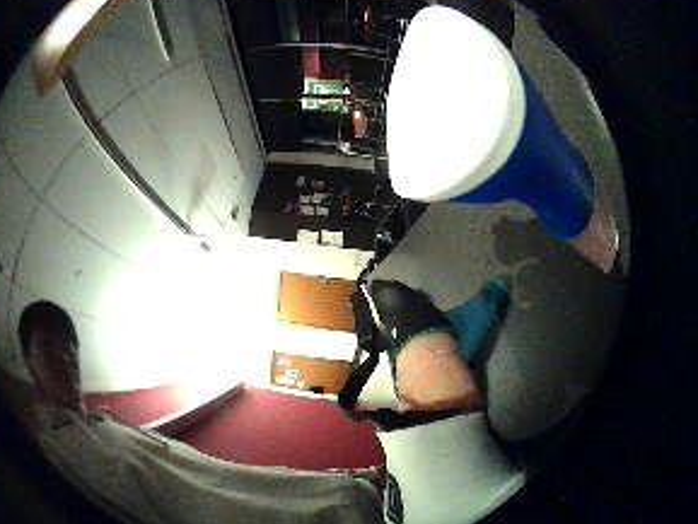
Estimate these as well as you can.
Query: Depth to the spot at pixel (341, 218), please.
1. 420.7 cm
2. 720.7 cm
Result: 1
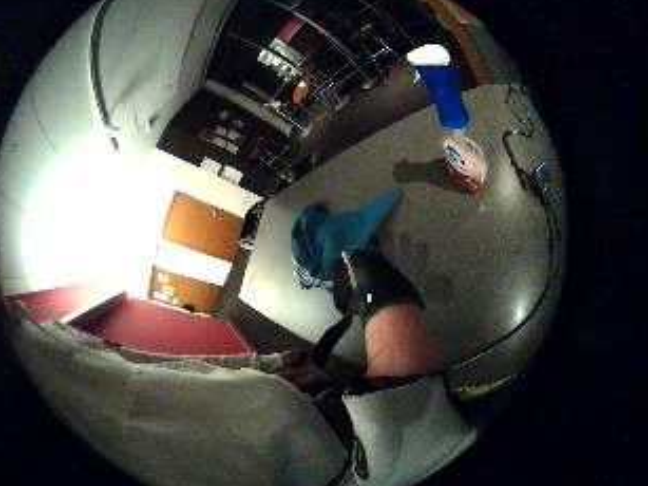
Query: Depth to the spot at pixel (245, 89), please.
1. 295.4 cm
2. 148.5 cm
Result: 1
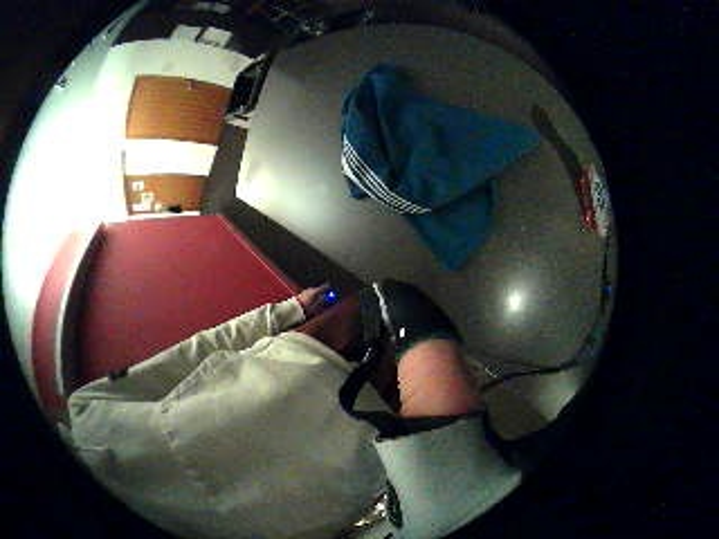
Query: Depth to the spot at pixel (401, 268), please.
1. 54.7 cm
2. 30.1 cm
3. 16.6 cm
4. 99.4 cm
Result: 2
